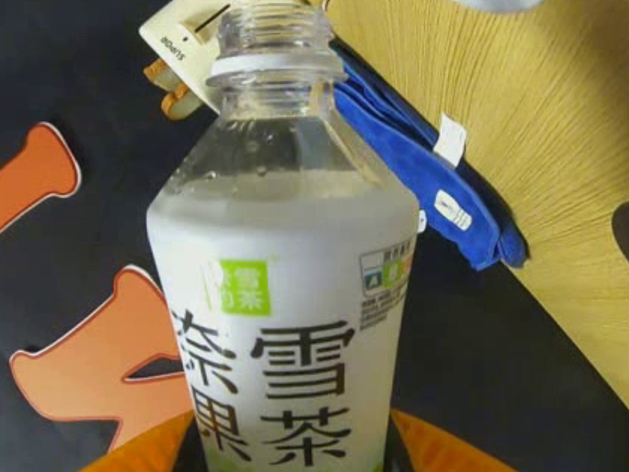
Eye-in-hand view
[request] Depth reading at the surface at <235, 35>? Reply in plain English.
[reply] That's 9.2 centimetres.
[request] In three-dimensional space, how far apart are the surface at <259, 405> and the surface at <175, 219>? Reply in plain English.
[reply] Just about 4.7 centimetres.
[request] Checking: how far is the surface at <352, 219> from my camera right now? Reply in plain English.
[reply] 8.3 centimetres, roughly.
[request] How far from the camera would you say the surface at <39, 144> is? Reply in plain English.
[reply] 63.0 centimetres, roughly.
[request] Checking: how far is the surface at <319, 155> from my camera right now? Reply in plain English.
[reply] Around 9.0 centimetres.
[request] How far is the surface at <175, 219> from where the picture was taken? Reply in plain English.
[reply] The depth is 8.5 centimetres.
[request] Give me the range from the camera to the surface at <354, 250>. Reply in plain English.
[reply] Looks like 8.4 centimetres.
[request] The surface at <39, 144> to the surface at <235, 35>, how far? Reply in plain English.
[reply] Just about 67.9 centimetres.
